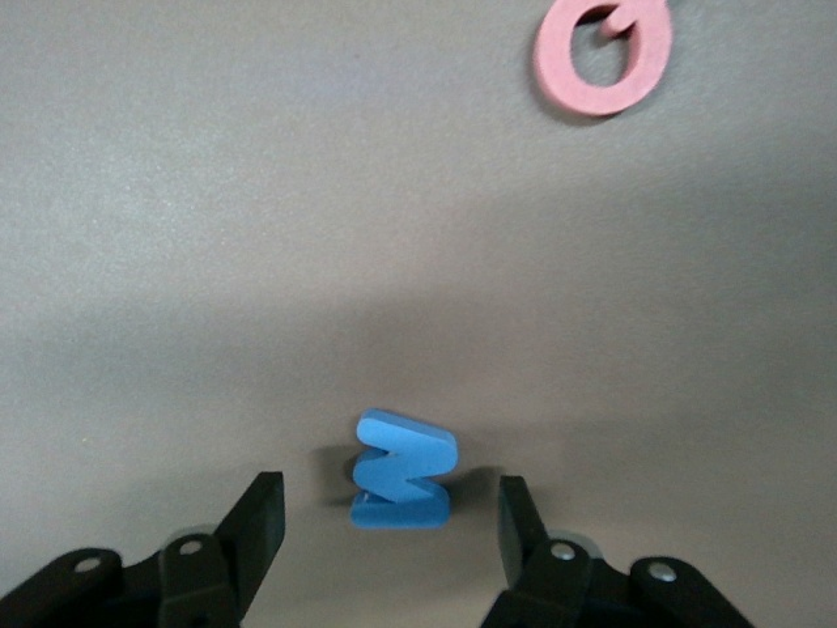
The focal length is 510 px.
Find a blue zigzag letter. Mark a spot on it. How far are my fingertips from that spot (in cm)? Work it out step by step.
Where the fingertips would meet: pixel (390, 511), depth ≈ 16.4 cm
Blue zigzag letter: pixel (411, 452), depth ≈ 15.5 cm
Ahead = object depth − fingertip depth = 15.5 − 16.4 = -0.9 cm
Right of the fingertips ≈ 0.7 cm
Down from the fingertips ≈ -2.2 cm
Total distance = √(ahead² + right² + down²) = √((-0.9)² + 0.7² + (-2.2)²) = 2.5 cm
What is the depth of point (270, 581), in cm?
17.7
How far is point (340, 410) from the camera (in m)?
0.160
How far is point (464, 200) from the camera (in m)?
0.143
